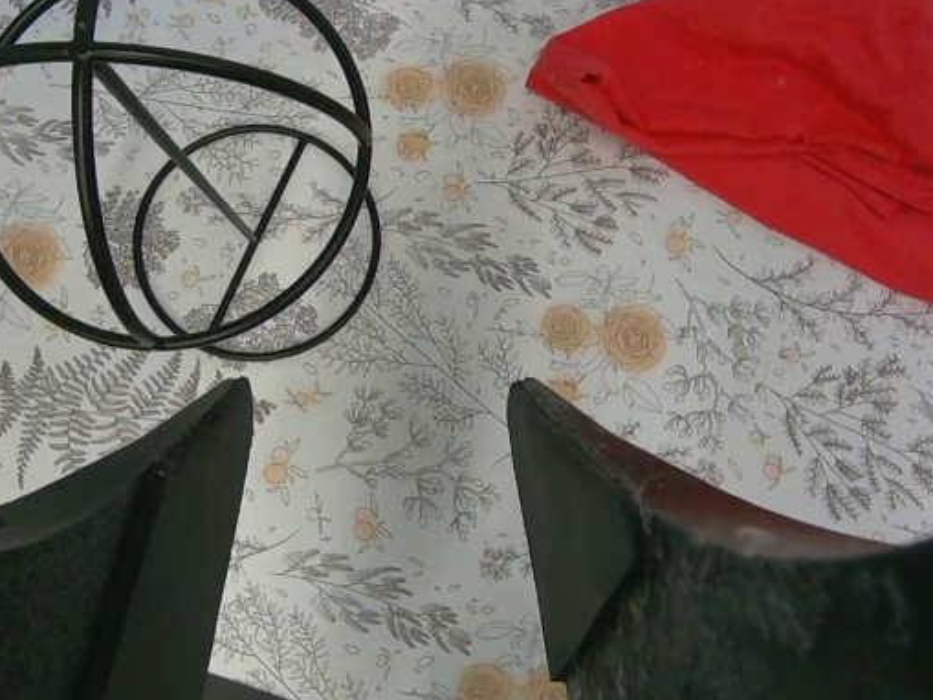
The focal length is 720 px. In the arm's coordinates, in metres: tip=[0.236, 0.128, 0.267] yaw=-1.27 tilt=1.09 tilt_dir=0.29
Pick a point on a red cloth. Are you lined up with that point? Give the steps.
Red cloth: pixel (792, 79)
Where the gripper would land, going straight down: (369, 431)
Error right in the image ≈ 0.253 m
Error up in the image ≈ 0.207 m
Image right, in the arm's axes = (cos(yaw), sin(yaw)) = (cos(-1.27), sin(-1.27)) = (0.296, -0.955)
Image up, in the arm's axes = (-sin(yaw), cos(yaw)) = (0.955, 0.296)
Move = error right × image right + error up × image up = 0.253 × (0.296, -0.955) + 0.207 × (0.955, 0.296) = (0.273, -0.180) m
New position = tip + move = (0.236, 0.128) + (0.273, -0.180) = (0.509, -0.052) m
Distance to move = √(0.273² + (-0.180)²) = 0.327 m
Lined up (within 0.02 m)? 0.327 ≥ 0.02, so no
